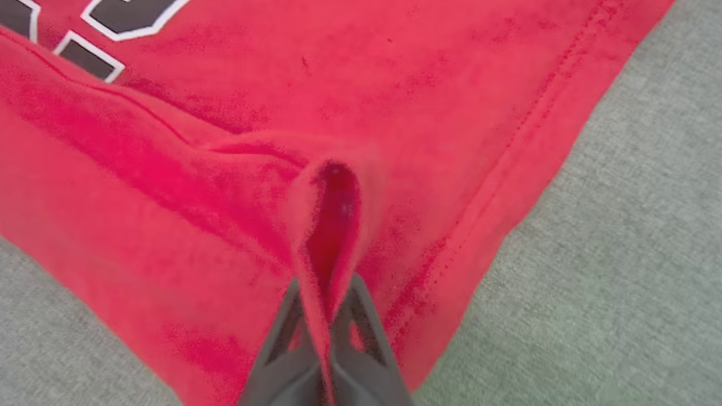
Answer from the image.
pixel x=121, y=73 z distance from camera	0.171m
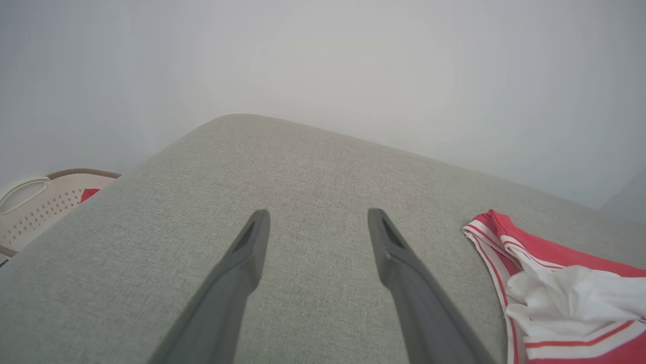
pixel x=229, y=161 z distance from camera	0.335m
